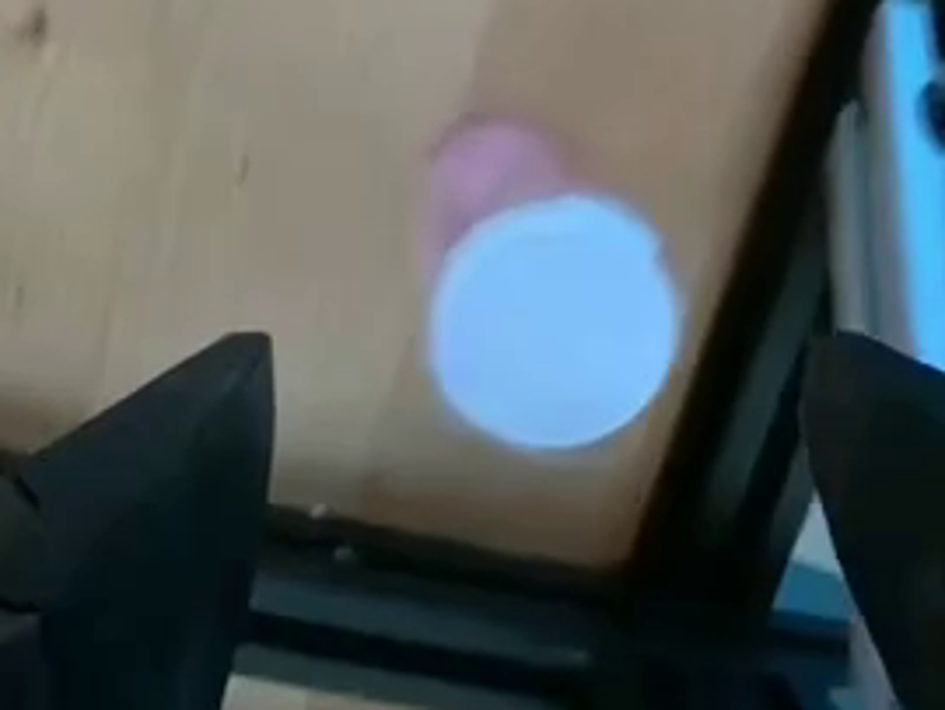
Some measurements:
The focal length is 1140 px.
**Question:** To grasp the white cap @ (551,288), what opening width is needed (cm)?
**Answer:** 2.7 cm

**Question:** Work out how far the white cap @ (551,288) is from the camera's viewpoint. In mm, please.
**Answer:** 121 mm

